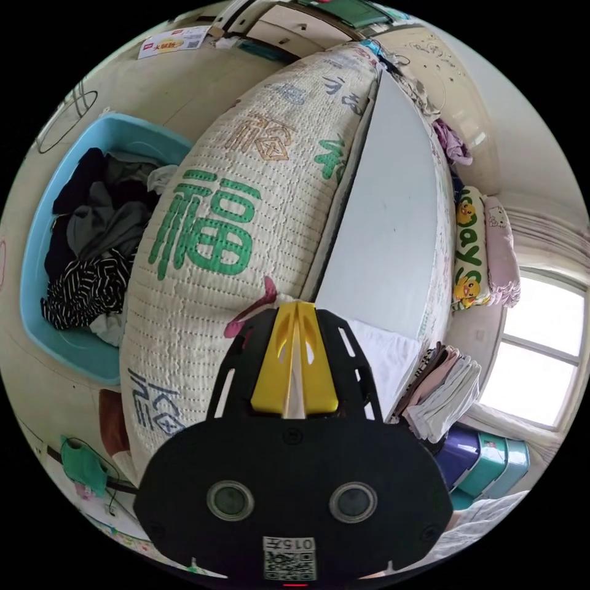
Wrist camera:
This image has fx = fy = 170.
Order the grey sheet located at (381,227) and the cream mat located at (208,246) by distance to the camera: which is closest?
the cream mat
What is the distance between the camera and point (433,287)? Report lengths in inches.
20.6 in
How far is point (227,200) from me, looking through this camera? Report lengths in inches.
5.2 in
